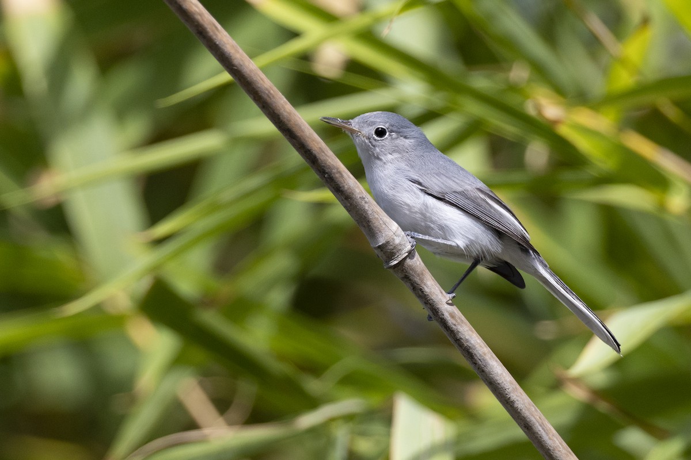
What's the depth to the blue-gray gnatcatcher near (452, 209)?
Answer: 0.28 m.
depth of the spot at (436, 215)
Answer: 0.28 m.
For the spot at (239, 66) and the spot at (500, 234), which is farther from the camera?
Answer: The spot at (500, 234).
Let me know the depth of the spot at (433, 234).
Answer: 0.28 m.
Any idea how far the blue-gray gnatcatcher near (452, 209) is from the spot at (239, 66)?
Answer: 0.10 m.
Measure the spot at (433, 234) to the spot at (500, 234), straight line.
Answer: 0.02 m.
